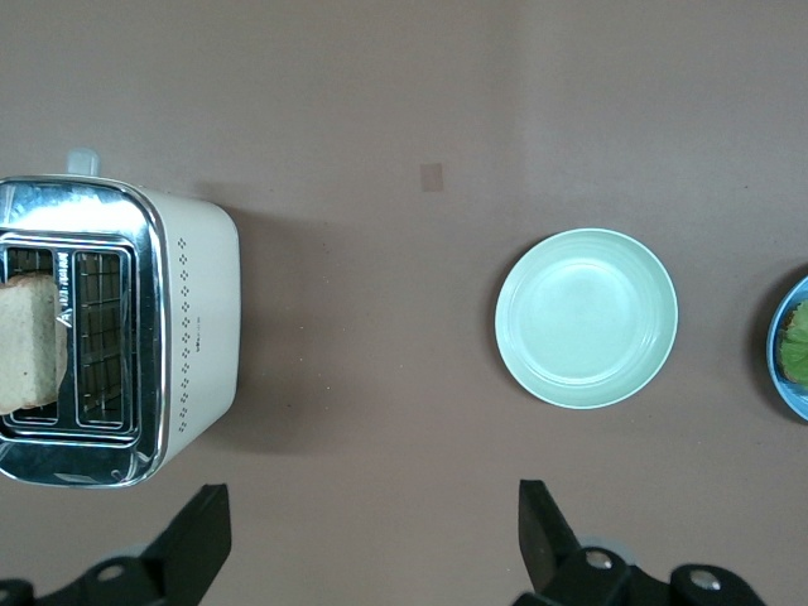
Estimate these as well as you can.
Relative to the claw's center line in the wrist camera, how far up or down is the toaster in cm?
Answer:
1.6 cm up
What is the full left/right, up/down, forward/back move of the jaws toward the bread slice?
(A) 28.2 cm left, 1.6 cm up, 21.1 cm forward (B) 28.2 cm right, 1.6 cm up, 21.1 cm forward
Answer:
(A) 28.2 cm left, 1.6 cm up, 21.1 cm forward
would 50 cm of forward travel leave the gripper short of the toaster
(A) Yes (B) No
Answer:
(B) No
